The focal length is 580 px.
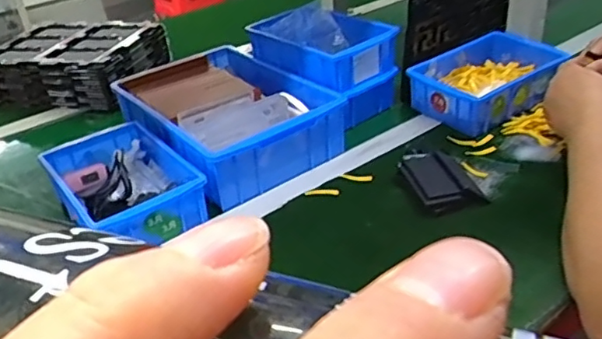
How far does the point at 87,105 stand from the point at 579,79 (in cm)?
76.4

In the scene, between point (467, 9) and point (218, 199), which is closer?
point (218, 199)

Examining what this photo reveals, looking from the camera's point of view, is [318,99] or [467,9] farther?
[467,9]

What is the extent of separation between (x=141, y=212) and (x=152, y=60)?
22.01 inches

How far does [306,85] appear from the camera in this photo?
836 mm

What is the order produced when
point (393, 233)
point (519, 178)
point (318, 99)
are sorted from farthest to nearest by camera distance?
point (318, 99)
point (519, 178)
point (393, 233)

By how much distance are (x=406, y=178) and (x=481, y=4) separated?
45.0 centimetres

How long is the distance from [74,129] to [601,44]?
0.84 meters

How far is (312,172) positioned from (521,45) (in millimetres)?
494

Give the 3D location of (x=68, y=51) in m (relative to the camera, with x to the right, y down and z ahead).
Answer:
(-0.417, -0.211, 1.045)

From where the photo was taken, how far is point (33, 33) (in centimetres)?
115.7

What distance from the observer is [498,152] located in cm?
79.5

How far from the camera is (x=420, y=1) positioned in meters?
0.88

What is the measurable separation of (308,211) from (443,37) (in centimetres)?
45.3

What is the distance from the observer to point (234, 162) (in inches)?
27.20

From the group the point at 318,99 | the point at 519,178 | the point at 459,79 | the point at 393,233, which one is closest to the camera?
the point at 393,233

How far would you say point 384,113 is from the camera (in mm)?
958

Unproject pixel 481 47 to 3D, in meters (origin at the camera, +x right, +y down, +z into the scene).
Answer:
(0.313, -0.211, 1.011)

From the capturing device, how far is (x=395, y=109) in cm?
97.1

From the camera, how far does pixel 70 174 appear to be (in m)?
0.76

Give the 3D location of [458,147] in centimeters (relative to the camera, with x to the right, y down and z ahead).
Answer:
(22.0, -3.1, 81.8)

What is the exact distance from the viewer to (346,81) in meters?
0.84

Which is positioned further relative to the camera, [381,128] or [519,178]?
[381,128]
